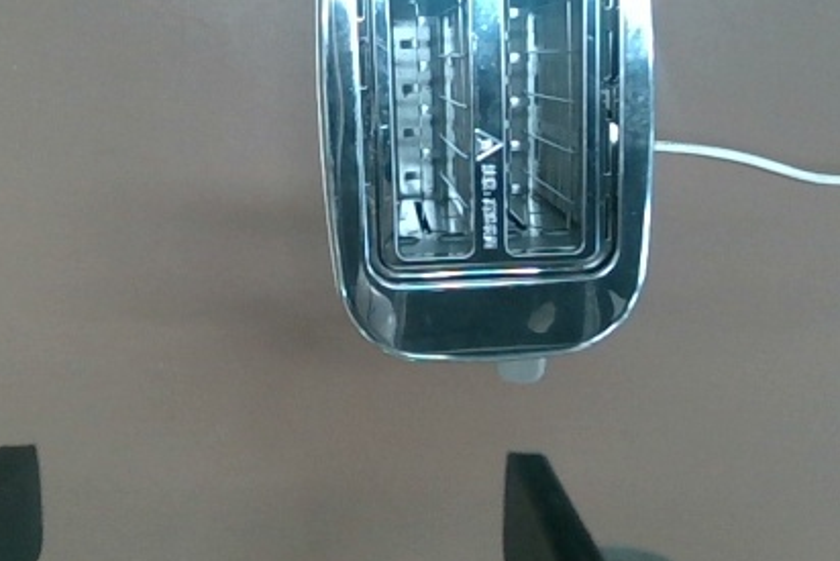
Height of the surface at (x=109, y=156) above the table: 0 cm
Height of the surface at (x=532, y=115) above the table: 9 cm
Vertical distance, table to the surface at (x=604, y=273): 18 cm
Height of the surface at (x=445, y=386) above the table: 0 cm
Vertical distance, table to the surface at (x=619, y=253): 18 cm
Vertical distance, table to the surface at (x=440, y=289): 18 cm
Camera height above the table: 55 cm
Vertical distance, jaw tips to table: 39 cm
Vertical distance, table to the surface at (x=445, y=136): 16 cm
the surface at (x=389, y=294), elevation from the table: 18 cm
